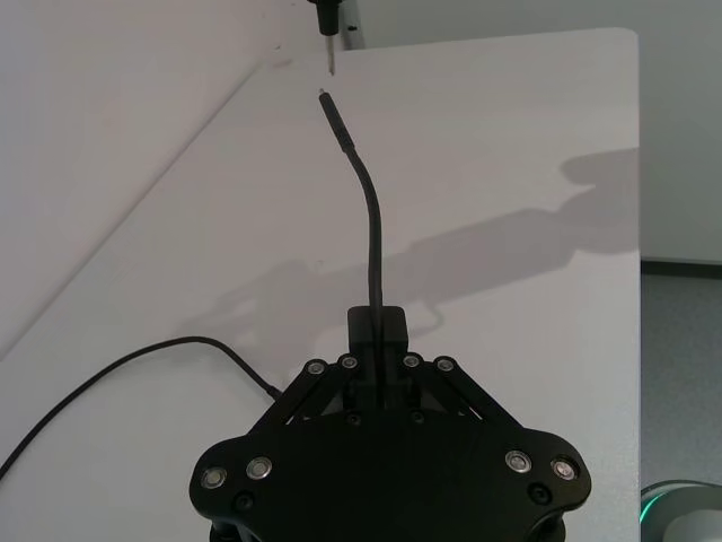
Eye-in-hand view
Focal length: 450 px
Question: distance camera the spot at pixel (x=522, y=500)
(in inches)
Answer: It's about 3.7 inches away.

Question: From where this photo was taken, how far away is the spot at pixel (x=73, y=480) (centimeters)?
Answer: Close to 29.0 centimeters.

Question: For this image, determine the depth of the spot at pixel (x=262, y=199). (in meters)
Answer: It's roughly 0.471 meters from the lens.

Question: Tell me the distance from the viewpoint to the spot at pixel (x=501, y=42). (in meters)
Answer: Somewhere near 0.619 meters.

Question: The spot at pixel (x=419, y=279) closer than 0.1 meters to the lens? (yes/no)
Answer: no

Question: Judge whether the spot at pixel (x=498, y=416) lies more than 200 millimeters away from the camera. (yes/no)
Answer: no

